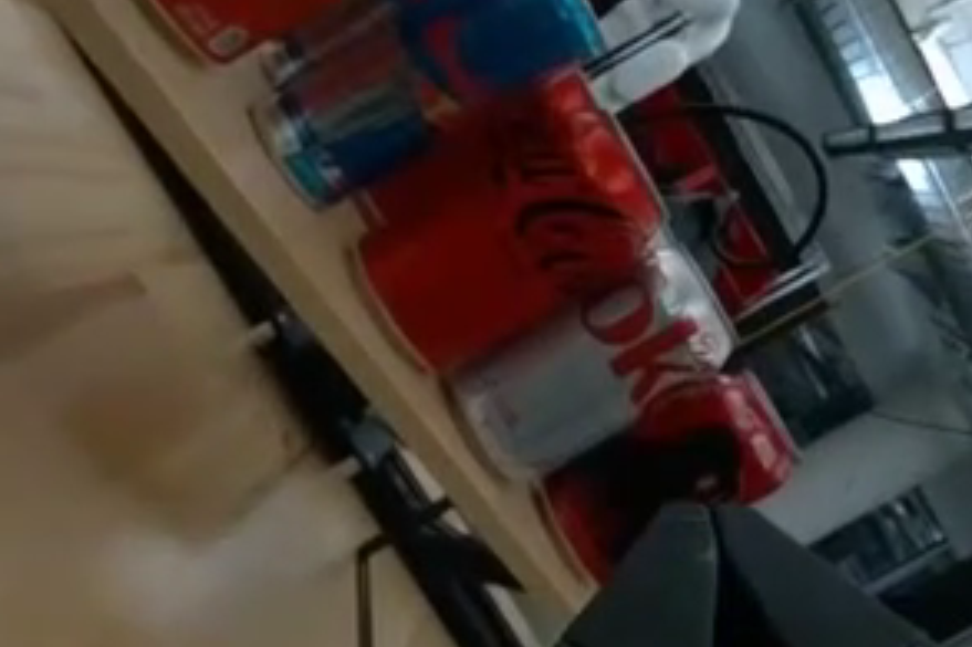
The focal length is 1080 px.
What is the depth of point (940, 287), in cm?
342.8
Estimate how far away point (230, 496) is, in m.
0.569
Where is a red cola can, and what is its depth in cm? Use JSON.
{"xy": [522, 240], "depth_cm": 43.2}
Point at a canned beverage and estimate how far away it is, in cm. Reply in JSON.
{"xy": [558, 393], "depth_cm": 46.7}
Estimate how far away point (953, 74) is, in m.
3.146
